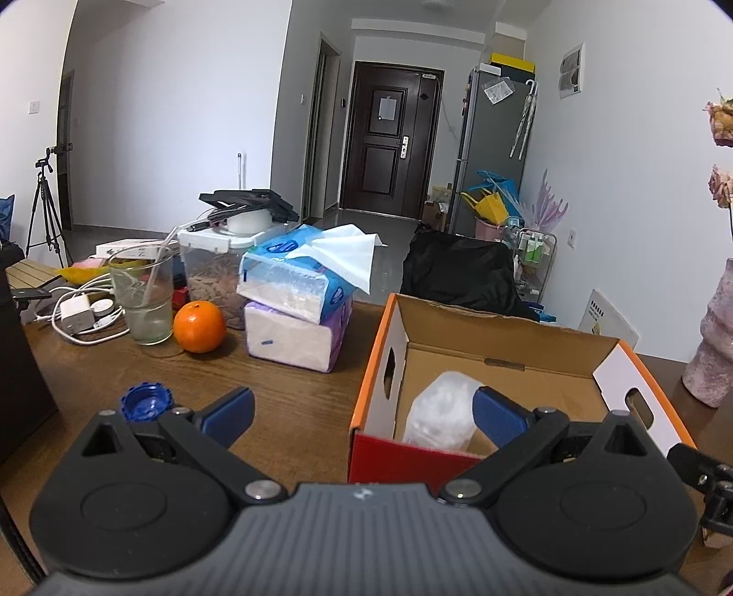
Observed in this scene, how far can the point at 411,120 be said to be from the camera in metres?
4.027

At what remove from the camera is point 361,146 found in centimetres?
427.3

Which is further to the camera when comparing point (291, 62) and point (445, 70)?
point (445, 70)

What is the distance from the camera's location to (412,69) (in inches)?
145.20

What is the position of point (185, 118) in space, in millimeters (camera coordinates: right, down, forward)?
(-1501, -1574, 2275)

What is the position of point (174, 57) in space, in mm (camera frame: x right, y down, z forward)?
(-1645, -2144, 2029)

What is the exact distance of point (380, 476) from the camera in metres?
0.225

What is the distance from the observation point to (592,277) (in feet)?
4.340

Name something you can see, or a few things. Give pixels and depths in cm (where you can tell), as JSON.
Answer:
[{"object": "glass", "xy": [143, 297]}, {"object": "counter", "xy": [293, 403], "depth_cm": 32.5}]

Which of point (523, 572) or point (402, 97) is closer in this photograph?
point (523, 572)

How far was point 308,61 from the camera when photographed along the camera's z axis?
248.5 cm

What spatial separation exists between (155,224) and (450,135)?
3.673m

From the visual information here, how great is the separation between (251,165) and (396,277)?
57.28 inches

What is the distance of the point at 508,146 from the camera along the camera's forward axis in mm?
2484

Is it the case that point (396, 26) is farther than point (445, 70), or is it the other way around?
point (445, 70)

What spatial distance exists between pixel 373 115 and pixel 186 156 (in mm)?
2633

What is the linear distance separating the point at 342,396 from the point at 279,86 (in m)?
2.571

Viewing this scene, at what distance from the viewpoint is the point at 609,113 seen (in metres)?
1.130
